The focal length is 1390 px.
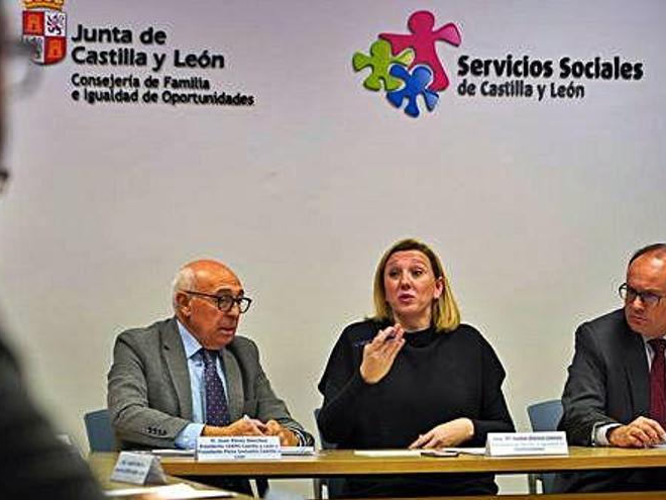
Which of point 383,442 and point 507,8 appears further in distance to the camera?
point 507,8

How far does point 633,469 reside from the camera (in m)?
4.44

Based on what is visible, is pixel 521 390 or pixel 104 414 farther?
pixel 521 390

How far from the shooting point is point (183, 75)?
594 centimetres

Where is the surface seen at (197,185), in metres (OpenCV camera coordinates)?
(-0.58, -0.28, 5.91)

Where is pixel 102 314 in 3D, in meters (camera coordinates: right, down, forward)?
(-0.97, 0.27, 5.80)

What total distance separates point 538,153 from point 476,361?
5.37 ft

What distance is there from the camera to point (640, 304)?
480 cm

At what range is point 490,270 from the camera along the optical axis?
20.1ft

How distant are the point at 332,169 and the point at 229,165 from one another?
1.47 ft

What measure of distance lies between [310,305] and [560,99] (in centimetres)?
149

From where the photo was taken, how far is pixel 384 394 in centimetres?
469

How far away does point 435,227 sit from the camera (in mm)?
6099

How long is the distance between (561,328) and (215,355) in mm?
1985

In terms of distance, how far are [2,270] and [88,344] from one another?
18.6 inches

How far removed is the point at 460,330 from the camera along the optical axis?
493 cm

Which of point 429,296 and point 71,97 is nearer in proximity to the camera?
point 429,296

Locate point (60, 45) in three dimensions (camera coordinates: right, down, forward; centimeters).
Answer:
(-116, -86, 587)

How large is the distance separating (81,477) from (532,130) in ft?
19.5

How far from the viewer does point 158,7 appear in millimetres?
5943

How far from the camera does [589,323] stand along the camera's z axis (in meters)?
4.87
